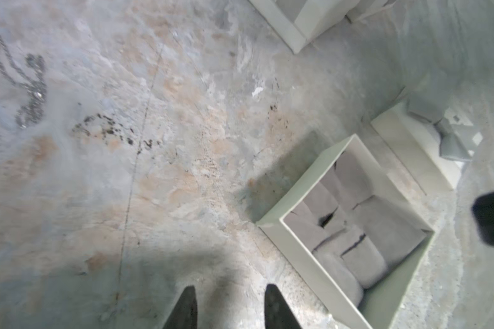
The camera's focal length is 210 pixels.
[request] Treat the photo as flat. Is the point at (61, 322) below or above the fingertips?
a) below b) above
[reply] a
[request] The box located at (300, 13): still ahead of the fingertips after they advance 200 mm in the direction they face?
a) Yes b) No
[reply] b
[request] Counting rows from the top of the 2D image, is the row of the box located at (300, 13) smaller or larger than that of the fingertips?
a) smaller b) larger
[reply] a
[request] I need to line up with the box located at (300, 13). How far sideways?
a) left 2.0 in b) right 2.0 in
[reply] b
